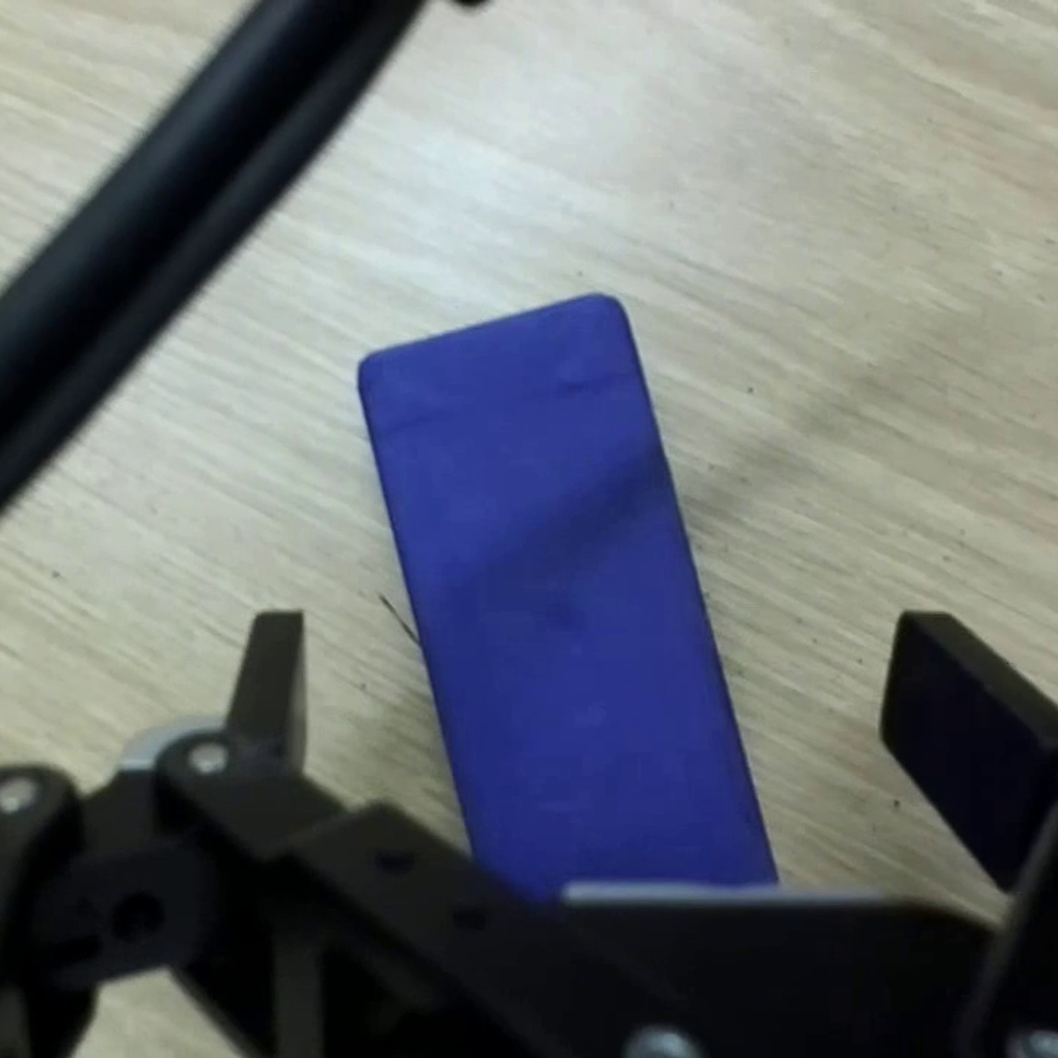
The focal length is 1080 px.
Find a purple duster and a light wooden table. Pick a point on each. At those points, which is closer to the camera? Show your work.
Purple duster: at (557, 589), depth ≈ 18.5 cm
Light wooden table: at (913, 294), depth ≈ 20.7 cm
Depths: 18.5 < 20.7
Closer to the camera: purple duster
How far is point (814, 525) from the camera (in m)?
0.207
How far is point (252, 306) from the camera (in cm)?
22.1
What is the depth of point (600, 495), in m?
0.184
